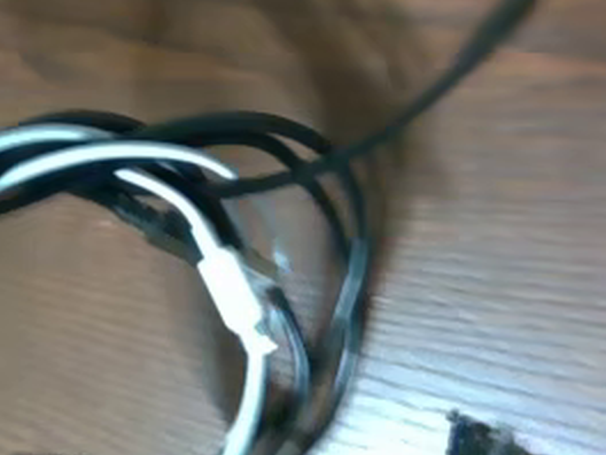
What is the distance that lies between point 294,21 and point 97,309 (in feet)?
0.41

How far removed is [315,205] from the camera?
23.3 cm

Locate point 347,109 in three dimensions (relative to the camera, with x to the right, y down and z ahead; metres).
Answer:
(0.012, -0.035, 0.228)

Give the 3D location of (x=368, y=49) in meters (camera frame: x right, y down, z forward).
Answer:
(0.018, -0.052, 0.225)

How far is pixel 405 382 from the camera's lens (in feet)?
0.73

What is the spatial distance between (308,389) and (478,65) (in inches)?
4.14

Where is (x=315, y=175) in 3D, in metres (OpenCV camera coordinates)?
(0.003, -0.015, 0.225)

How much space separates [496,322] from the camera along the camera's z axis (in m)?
0.21

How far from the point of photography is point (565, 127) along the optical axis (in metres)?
0.20

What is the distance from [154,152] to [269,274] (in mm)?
88

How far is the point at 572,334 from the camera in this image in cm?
20.5

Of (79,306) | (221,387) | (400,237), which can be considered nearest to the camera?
(400,237)

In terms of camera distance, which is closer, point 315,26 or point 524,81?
point 524,81

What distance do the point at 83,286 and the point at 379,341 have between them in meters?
0.11

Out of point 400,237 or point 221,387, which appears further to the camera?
point 221,387

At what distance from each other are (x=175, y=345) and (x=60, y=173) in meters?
0.11

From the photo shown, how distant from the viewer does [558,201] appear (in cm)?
20.6

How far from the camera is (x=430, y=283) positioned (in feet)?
0.72

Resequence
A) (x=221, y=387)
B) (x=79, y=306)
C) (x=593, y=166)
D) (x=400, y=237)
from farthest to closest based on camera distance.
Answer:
(x=79, y=306), (x=221, y=387), (x=400, y=237), (x=593, y=166)

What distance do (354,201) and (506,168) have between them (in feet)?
0.14

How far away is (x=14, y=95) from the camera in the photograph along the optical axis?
284 mm

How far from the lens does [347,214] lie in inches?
9.00

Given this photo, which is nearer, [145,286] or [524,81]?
[524,81]
